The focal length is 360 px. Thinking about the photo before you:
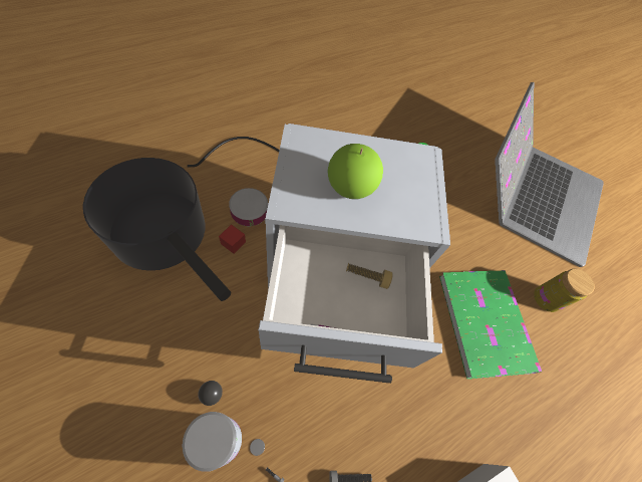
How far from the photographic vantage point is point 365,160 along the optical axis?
49.2cm

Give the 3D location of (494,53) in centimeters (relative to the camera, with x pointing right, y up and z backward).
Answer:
(59.9, 64.7, -124.9)

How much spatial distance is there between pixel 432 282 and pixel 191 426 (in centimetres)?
54.0

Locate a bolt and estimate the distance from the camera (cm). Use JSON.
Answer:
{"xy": [372, 275], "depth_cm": 60.4}

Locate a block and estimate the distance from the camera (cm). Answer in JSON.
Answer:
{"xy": [232, 239], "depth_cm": 74.4}

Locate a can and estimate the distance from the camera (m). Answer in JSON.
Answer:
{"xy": [211, 441], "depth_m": 0.507}

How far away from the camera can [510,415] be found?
675 mm

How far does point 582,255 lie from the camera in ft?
2.815

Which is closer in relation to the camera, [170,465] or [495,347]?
[170,465]

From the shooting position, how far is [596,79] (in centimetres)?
124.3

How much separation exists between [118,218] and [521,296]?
89.5 centimetres

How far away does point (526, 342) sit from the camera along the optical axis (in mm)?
726

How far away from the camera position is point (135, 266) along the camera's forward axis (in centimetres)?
71.9

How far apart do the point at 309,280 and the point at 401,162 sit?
250 mm

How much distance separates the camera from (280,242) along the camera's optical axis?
0.537 meters

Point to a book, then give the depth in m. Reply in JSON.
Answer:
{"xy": [488, 324], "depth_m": 0.735}

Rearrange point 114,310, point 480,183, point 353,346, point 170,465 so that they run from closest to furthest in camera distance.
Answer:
point 353,346 → point 170,465 → point 114,310 → point 480,183

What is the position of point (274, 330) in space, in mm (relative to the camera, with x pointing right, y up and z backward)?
(-58, -112, -452)

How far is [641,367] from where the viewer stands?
75.1 centimetres

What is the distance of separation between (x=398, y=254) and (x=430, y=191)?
13.3 centimetres

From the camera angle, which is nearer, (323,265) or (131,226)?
(323,265)
